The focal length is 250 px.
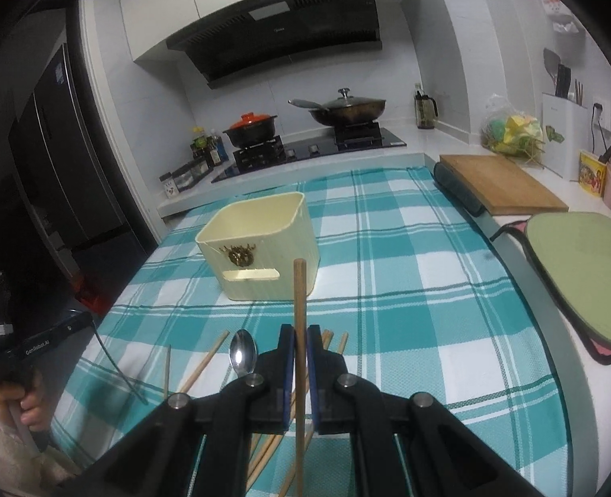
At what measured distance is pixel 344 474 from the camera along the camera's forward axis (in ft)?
0.517

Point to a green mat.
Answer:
(579, 264)

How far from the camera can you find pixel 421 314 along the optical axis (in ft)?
0.964

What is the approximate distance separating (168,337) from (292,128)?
1.184 m

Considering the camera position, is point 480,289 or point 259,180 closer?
point 480,289

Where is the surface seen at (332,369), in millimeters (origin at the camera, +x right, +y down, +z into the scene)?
(10, 43, 81)

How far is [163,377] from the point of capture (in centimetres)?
29.2

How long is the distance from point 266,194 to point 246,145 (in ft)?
1.209

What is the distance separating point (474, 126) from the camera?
64.2 centimetres

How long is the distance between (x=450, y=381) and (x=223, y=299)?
0.375 m

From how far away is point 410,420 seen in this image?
0.186 ft

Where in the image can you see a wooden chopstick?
(300, 305)

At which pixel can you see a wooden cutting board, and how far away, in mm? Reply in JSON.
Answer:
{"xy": [499, 182], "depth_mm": 376}

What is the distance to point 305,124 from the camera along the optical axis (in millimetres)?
1196

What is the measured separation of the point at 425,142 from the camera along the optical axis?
2.509 feet

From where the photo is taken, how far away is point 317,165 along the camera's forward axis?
0.747 m

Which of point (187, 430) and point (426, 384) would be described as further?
point (426, 384)

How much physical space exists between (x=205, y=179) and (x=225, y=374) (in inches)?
38.39

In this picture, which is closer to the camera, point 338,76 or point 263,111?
point 338,76

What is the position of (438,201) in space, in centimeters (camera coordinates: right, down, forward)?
(31.8, -11.6, 52.0)
